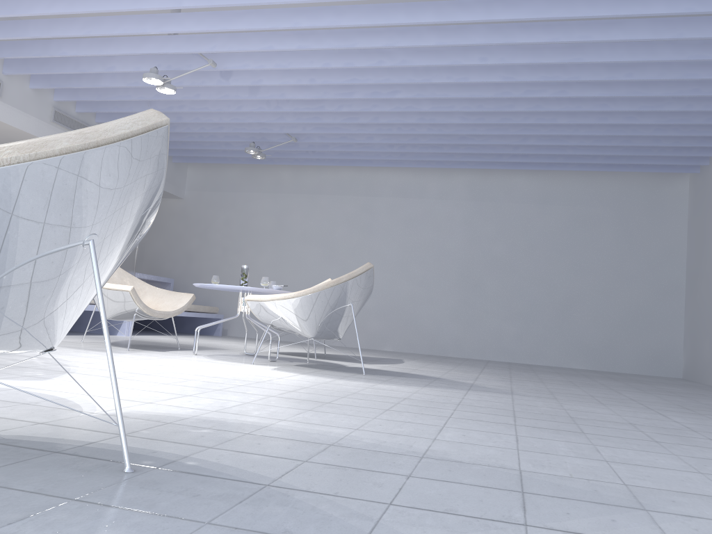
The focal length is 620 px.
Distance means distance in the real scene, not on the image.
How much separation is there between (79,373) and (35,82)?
4.63m

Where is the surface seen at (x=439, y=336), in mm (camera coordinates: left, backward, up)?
(-1126, -8285, -939)

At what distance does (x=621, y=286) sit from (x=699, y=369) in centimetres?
137

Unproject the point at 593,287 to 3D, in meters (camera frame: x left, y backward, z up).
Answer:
(-3.04, -7.89, -0.26)

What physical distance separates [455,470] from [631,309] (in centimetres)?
703

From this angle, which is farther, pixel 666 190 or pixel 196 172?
pixel 196 172

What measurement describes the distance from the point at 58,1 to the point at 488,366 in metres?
5.16

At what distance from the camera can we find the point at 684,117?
19.0 ft

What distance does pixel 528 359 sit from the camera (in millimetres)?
7983

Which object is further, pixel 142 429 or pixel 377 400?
pixel 377 400

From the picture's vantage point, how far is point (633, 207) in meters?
7.88

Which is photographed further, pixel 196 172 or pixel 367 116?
pixel 196 172

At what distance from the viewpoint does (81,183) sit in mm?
1201

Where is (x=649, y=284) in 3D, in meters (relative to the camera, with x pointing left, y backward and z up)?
(-3.69, -7.74, -0.21)

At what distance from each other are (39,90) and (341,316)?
4.48 meters

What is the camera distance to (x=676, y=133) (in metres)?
6.12

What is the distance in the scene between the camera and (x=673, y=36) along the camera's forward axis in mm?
4219

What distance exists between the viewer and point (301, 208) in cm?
895

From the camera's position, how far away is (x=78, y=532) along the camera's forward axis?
90 centimetres

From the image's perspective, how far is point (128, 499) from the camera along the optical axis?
1.07 meters

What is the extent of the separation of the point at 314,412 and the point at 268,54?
3.92 meters

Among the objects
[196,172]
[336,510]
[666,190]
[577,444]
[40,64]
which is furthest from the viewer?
[196,172]

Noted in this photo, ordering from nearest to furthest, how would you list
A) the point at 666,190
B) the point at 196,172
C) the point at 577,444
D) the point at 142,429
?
the point at 142,429 → the point at 577,444 → the point at 666,190 → the point at 196,172
